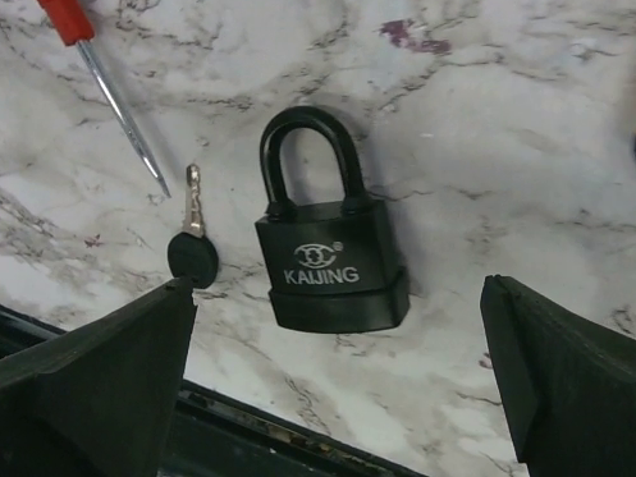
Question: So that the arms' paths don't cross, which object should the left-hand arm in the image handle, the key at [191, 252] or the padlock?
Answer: the key

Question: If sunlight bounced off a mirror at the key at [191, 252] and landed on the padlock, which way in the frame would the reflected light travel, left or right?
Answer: right

